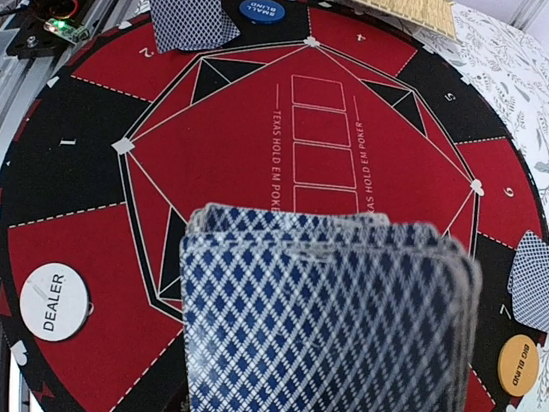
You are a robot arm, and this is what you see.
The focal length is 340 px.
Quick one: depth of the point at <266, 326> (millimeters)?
~62 mm.
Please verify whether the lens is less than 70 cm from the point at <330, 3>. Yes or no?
Yes.
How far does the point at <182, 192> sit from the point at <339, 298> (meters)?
~0.175 m.
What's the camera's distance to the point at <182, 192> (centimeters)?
~21.5 cm.
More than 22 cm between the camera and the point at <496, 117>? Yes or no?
Yes.
